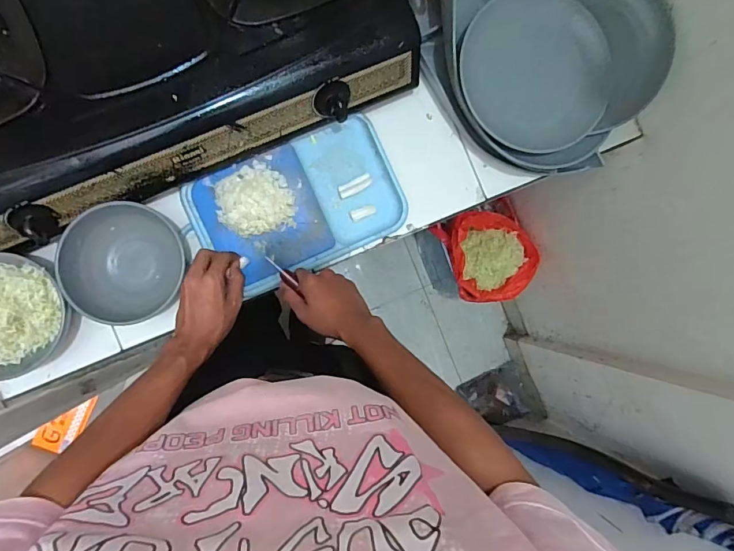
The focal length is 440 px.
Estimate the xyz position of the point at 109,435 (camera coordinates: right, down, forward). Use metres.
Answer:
(-0.239, 0.147, 0.406)

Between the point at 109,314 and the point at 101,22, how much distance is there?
0.378 meters

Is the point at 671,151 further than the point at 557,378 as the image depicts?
No

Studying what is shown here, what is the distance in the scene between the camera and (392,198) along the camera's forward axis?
0.691 metres

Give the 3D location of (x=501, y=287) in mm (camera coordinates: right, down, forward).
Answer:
(358, 31, 1204)

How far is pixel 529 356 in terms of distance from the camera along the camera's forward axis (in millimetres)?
1465

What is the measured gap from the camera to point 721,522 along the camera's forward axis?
31.83 inches

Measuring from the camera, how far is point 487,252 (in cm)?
119.3

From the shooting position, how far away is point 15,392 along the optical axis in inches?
24.55

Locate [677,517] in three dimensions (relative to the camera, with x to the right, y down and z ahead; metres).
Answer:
(0.580, 0.450, 0.866)

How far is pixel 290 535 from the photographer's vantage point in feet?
0.942

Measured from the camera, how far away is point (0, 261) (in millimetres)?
567

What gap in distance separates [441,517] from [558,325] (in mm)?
1087

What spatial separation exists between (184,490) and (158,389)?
6.61 inches

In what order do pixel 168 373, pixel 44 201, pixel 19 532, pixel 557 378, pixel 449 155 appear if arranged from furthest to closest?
1. pixel 557 378
2. pixel 449 155
3. pixel 44 201
4. pixel 168 373
5. pixel 19 532

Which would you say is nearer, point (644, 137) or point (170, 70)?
point (170, 70)

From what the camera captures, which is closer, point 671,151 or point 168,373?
point 168,373

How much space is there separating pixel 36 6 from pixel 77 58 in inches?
3.01

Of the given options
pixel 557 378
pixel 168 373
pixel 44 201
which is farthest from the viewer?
pixel 557 378

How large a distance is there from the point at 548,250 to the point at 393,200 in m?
0.653

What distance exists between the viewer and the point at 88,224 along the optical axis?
593 mm

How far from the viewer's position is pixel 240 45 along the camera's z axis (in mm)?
557

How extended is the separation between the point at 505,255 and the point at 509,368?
0.552 meters
